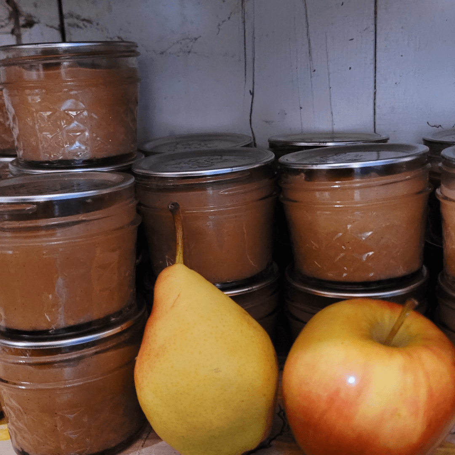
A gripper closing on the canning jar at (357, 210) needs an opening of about 67 millimeters.
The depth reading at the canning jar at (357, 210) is 335 millimeters.
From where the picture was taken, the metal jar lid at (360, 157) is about 349 millimeters away.
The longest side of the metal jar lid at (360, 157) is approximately 71 millimeters.
